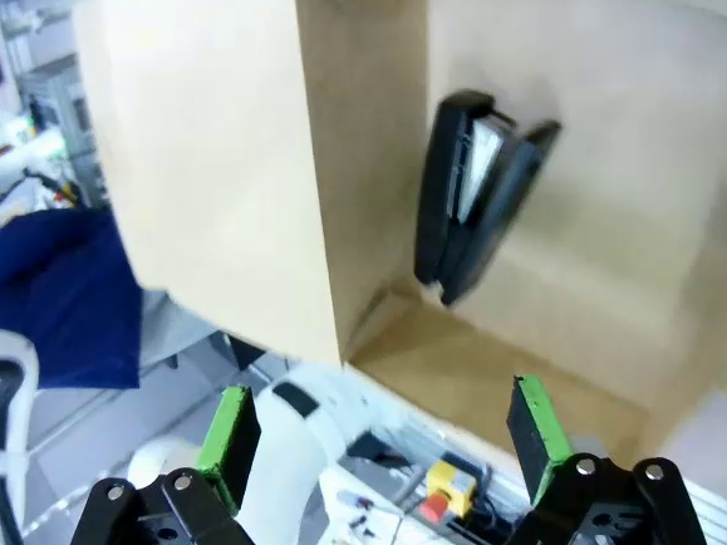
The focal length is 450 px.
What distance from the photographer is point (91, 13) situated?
8.73 inches

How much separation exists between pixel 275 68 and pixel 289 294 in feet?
0.42

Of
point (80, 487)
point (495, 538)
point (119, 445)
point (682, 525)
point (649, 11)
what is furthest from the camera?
point (119, 445)

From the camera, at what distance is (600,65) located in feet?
0.54

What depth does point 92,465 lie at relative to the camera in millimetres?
2787

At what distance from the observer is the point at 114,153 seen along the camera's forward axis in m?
0.28

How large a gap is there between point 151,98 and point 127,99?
0.03 meters

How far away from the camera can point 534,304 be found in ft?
0.86

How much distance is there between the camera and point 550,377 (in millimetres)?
269

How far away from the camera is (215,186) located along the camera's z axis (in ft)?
0.79

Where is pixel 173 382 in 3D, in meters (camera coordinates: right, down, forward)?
(-1.518, 0.879, 3.394)

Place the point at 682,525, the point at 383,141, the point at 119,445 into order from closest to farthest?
1. the point at 682,525
2. the point at 383,141
3. the point at 119,445

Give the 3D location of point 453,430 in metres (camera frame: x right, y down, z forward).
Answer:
(0.050, 0.086, 0.239)

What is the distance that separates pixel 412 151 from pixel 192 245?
151 millimetres

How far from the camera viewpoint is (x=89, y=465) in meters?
2.79

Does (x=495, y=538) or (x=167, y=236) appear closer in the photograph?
(x=167, y=236)

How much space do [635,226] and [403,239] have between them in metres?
0.13

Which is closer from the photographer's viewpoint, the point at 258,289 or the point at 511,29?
the point at 511,29

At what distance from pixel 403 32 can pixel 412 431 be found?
0.64m

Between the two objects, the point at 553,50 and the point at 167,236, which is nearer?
the point at 553,50

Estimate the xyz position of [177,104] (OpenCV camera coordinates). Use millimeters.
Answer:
(-99, -90, 221)

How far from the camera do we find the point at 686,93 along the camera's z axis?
146 mm

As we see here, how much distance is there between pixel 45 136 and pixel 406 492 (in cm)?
163.5
